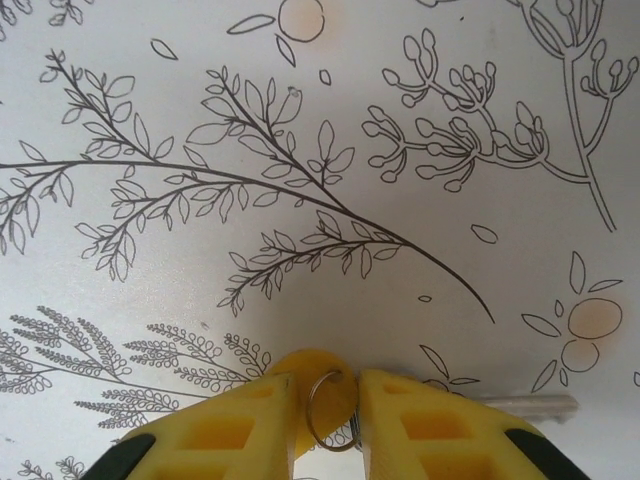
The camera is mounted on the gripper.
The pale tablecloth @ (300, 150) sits eight centimetres from the camera.
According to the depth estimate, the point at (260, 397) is eight centimetres from the camera.
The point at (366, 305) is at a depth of nine centimetres.
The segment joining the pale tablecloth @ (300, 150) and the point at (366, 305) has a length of four centimetres.
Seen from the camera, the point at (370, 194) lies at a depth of eight centimetres.
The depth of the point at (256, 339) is nine centimetres.
